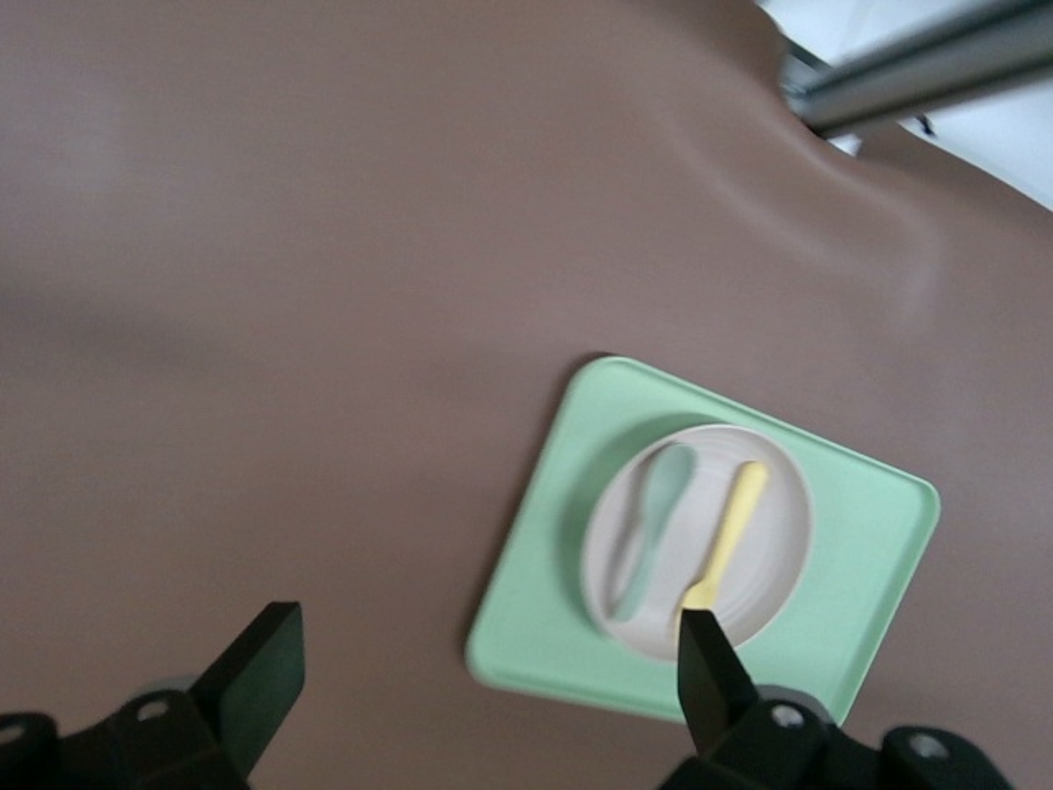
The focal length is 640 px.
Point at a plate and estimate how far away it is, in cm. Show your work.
Position in the image: (765, 568)
Edges: (642, 653), (753, 430)
Apparent size = √((753 - 642)² + (653 - 430)²) = 249 px
Physical size ≈ 19.5 cm
Depth = focal length × physical size / apparent size = 640 × 19.5 / 249 = 50.1 cm
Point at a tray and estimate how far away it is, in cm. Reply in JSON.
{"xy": [535, 642], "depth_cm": 49.0}
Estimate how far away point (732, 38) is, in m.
0.454
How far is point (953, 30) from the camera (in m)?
0.354
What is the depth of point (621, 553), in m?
0.484
